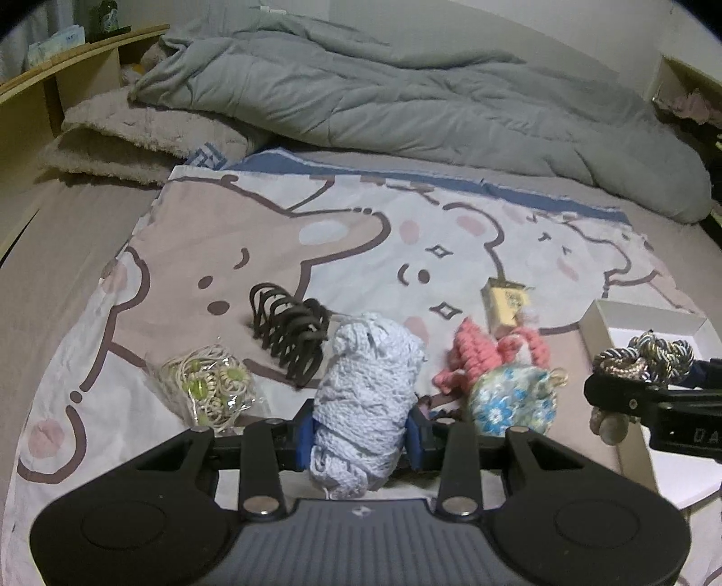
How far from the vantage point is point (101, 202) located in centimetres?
45.1

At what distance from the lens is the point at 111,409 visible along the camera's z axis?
0.245 metres

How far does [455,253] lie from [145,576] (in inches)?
17.53

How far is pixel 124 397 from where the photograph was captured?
10.09 inches

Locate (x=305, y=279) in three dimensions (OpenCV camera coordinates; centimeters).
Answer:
(-6.4, -5.7, 38.0)

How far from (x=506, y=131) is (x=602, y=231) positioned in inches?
12.43

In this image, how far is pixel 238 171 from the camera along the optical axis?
1.539ft

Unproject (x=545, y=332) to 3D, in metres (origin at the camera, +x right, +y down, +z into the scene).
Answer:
(0.221, 0.004, 0.363)

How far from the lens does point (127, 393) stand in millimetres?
259

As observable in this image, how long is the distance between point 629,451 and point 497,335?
200 mm

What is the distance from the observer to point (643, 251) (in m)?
0.505

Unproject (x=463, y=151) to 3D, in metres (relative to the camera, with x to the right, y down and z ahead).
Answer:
(0.222, -0.385, 0.633)

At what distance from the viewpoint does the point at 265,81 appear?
482 mm

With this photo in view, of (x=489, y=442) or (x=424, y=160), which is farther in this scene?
(x=424, y=160)

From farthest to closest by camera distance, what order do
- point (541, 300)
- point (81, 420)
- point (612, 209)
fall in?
point (612, 209)
point (541, 300)
point (81, 420)

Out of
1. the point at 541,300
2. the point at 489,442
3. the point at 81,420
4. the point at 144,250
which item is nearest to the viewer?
the point at 489,442

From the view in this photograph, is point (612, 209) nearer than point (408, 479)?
No

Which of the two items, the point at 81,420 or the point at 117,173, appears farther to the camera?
the point at 117,173

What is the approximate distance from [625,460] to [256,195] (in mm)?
581

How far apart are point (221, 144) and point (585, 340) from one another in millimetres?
669

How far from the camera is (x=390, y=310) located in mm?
359

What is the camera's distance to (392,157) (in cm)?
62.5

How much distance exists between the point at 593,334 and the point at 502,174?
1.513 ft
